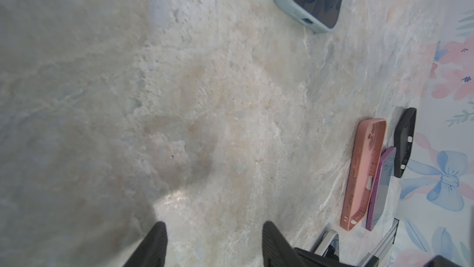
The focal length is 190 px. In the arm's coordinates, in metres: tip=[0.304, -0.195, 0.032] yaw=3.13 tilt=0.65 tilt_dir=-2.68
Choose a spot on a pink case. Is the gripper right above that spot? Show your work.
Pink case: pixel (370, 130)
Going straight down, the gripper lands at: (190, 208)
Gap right in the image ≈ 0.278 m
Gap up in the image ≈ 0.008 m
Image right, in the arm's axes = (cos(yaw), sin(yaw)) = (cos(3.13), sin(3.13)) = (-1.000, 0.012)
Image up, in the arm's axes = (-sin(yaw), cos(yaw)) = (-0.012, -1.000)
Move = gap right × image right + gap up × image up = 0.278 × (-1.000, 0.012) + 0.008 × (-0.012, -1.000) = (-0.278, -0.005) m
Goal = tip + move = (0.304, -0.195) + (-0.278, -0.005) = (0.026, -0.200) m
Distance to move = √((-0.278)² + (-0.005)²) = 0.278 m
Lined up (within 0.02 m)? 0.278 ≥ 0.02, so no
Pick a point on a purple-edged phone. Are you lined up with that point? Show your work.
Purple-edged phone: pixel (386, 165)
Going straight down, the gripper lands at: (190, 208)
Gap right in the image ≈ 0.377 m
Gap up in the image ≈ -0.063 m, ignoring height (the point only appears above the landing spot because of the viewpoint)
Image right, in the arm's axes = (cos(yaw), sin(yaw)) = (cos(3.13), sin(3.13)) = (-1.000, 0.012)
Image up, in the arm's axes = (-sin(yaw), cos(yaw)) = (-0.012, -1.000)
Move = gap right × image right + gap up × image up = 0.377 × (-1.000, 0.012) + (-0.063) × (-0.012, -1.000) = (-0.376, 0.068) m
Goal = tip + move = (0.304, -0.195) + (-0.376, 0.068) = (-0.072, -0.127) m
Distance to move = √((-0.376)² + 0.068²) = 0.382 m
Lined up (within 0.02 m)? 0.382 ≥ 0.02, so no
